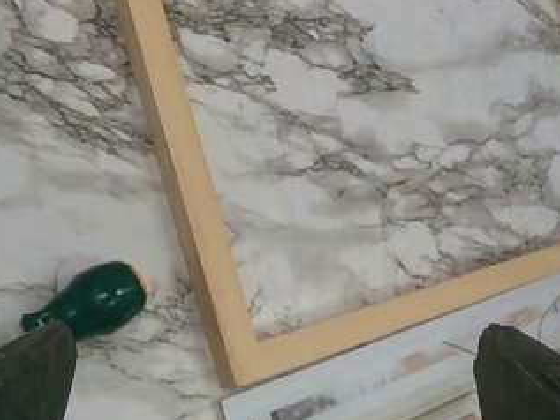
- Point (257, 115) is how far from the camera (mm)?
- 443 millimetres
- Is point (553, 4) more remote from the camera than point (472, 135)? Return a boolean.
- True
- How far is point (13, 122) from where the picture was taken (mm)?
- 369 millimetres
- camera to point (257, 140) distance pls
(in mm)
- 438 millimetres
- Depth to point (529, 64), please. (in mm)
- 590 millimetres
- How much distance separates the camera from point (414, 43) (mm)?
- 528 millimetres
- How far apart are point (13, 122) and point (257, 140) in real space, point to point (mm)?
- 143 millimetres
